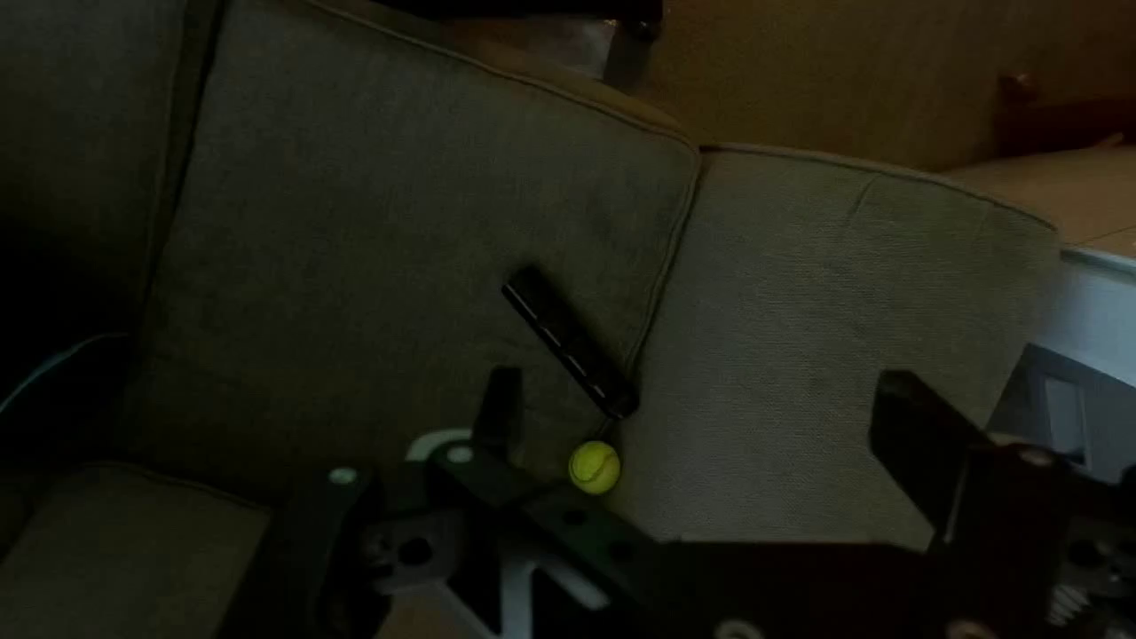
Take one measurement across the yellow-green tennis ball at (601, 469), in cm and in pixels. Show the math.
Actual size ≈ 6.2 cm
Edge pixels: (571, 455), (618, 478)
Size in pixels = √((618 − 571)² + (478 − 455)²) = 52 px
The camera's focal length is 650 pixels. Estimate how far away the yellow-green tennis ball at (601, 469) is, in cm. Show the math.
Distance from the camera = focal length × actual size ÷ size in pixels = 650 × 6.2 ÷ 52 = 77.5 cm
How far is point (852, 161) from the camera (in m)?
0.64
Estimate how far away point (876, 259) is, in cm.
59.4
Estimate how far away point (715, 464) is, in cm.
66.4
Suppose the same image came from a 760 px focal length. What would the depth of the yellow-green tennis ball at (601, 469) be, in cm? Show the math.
Distance from the camera = focal length × actual size ÷ size in pixels = 760 × 6.2 ÷ 52 = 90.6 cm
